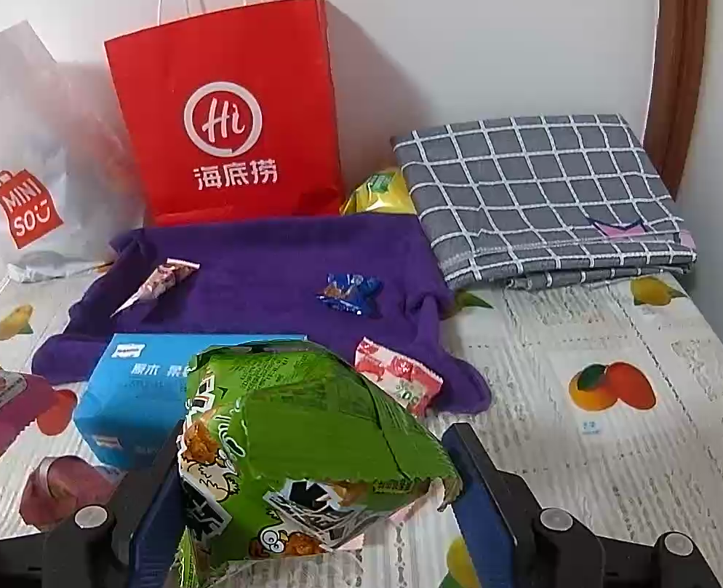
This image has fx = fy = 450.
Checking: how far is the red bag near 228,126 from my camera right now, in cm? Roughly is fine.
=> I'd estimate 43 cm.
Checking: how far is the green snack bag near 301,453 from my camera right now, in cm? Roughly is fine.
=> I'd estimate 8 cm.
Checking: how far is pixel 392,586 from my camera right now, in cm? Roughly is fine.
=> I'd estimate 21 cm.
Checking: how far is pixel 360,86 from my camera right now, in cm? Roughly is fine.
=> I'd estimate 51 cm.
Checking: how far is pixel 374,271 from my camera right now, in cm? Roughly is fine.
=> I'd estimate 44 cm.
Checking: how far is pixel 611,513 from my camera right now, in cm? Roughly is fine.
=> I'd estimate 23 cm.
